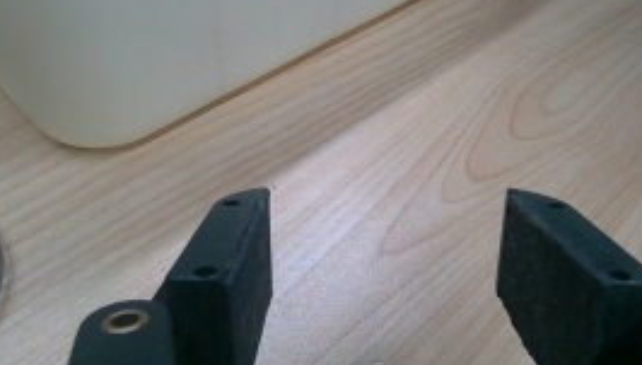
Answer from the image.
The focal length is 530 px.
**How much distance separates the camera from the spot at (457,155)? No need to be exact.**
18 cm

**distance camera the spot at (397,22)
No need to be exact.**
24 cm

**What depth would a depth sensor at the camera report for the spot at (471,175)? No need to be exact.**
18 cm

